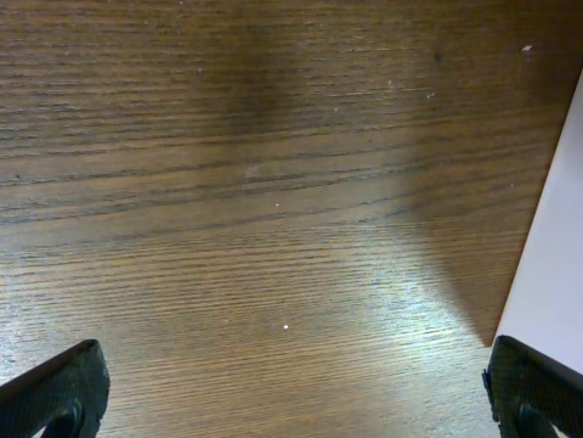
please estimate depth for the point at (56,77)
The camera is 10.8 centimetres from the point at (56,77).
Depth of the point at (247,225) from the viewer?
13.7 centimetres or so.
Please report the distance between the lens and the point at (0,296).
The point at (0,296) sits about 13.1 centimetres away.
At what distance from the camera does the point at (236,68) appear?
It's 11.6 centimetres away.
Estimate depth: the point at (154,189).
12.6 centimetres.
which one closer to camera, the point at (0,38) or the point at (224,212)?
The nearer one is the point at (0,38).
